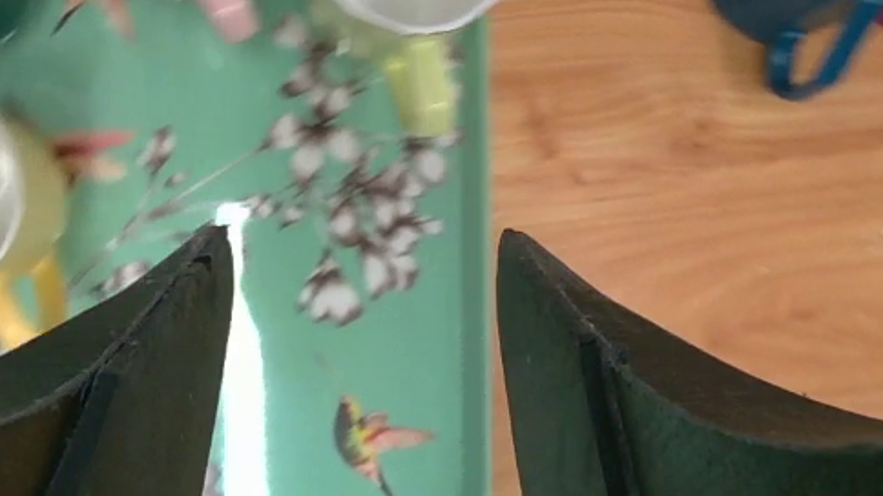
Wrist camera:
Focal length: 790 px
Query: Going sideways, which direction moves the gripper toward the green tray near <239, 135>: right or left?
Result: left
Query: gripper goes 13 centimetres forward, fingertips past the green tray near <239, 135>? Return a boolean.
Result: false
